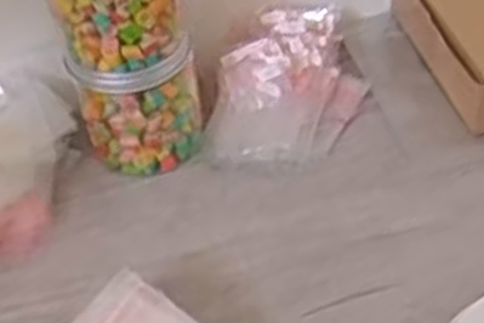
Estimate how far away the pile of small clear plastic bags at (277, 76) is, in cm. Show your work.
Opposite edges: (218, 85), (369, 85)
Real span ≈ 11.7 cm
Span in pixels = 369 − 218 = 151 px
Focal length ≈ 960 px
Depth = focal length × real span ÷ span in pixels = 960 × 11.7 ÷ 151 = 74.4 cm
